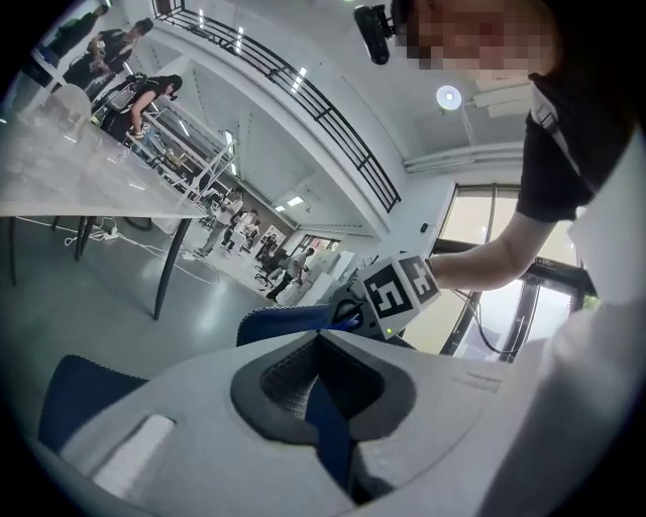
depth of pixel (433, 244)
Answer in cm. 264 centimetres.
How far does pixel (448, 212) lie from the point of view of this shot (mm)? 2779 millimetres.
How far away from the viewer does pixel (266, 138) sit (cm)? 285 centimetres.
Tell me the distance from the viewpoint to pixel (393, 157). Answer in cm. 352 centimetres.
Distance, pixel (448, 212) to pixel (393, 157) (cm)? 210 centimetres.
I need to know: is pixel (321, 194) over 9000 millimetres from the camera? No.
